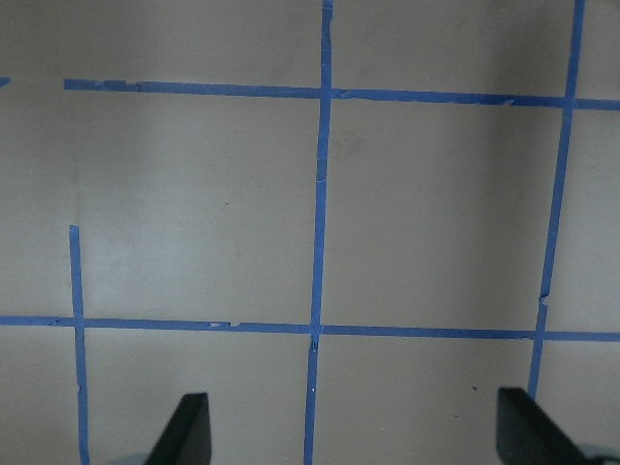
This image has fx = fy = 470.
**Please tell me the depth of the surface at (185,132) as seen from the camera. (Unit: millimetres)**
458 millimetres

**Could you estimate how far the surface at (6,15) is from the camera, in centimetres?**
43.8 centimetres

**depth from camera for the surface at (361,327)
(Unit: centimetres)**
49.4 centimetres

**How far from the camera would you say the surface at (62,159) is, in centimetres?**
46.2 centimetres

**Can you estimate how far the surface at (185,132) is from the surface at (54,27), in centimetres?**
15.2 centimetres

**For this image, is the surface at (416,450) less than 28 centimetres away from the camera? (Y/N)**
N

